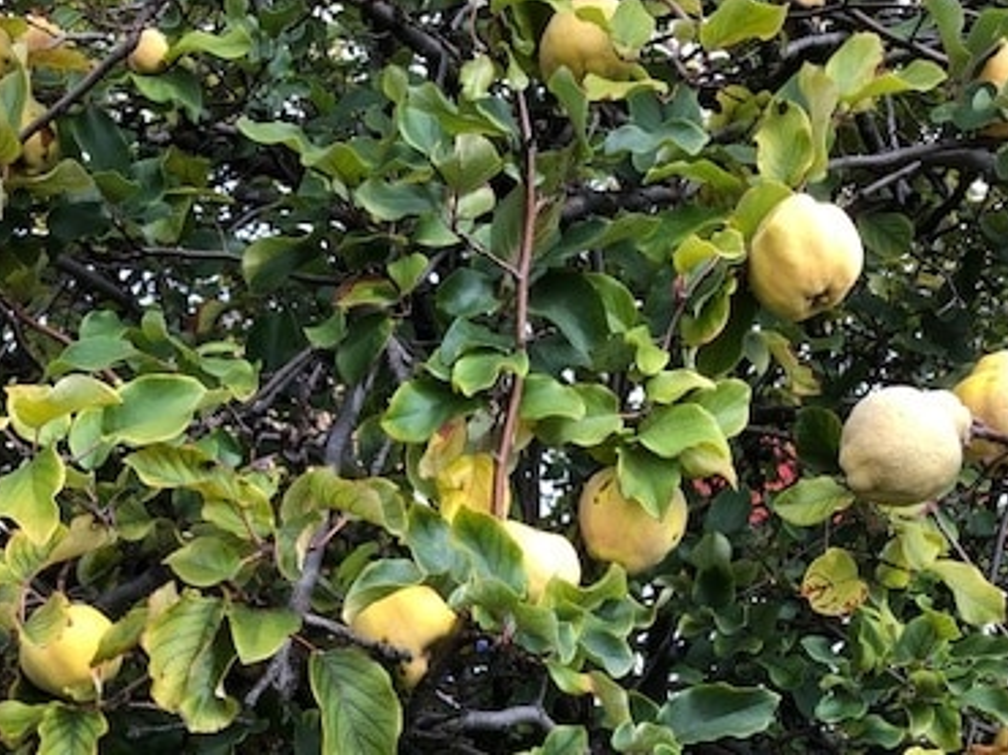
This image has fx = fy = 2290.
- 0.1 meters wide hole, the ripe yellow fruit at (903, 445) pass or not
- yes
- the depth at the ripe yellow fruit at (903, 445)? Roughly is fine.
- 1.4 meters
